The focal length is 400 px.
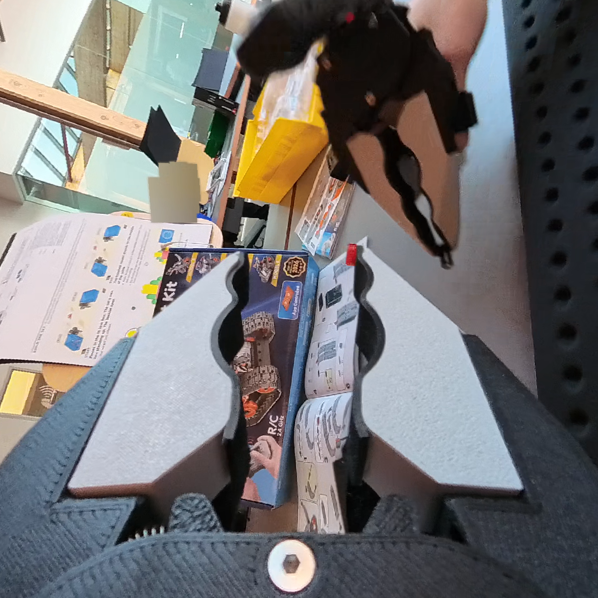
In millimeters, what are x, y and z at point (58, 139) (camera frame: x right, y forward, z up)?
(-2592, 4296, 1741)

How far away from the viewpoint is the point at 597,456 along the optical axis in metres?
0.182

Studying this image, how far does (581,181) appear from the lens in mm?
218

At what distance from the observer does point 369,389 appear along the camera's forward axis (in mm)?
80

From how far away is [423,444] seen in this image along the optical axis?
0.069 metres

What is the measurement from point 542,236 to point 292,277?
13.28 inches

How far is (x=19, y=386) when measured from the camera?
403.6cm

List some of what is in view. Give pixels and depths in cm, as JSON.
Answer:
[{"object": "open instruction booklet", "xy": [330, 354], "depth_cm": 47.8}, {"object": "printed sheet", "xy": [77, 292], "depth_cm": 66.2}, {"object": "blue toy-kit box", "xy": [281, 354], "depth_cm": 50.7}]

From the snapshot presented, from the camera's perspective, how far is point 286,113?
0.708 m

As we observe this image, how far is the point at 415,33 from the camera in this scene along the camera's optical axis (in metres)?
0.225

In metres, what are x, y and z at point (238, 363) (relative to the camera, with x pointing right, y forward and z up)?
(-0.077, 0.517, -0.082)

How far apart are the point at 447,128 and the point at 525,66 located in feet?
0.338

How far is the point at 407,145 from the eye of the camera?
0.253 meters

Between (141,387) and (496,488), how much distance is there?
0.219 ft

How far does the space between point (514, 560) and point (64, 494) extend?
6.7 cm
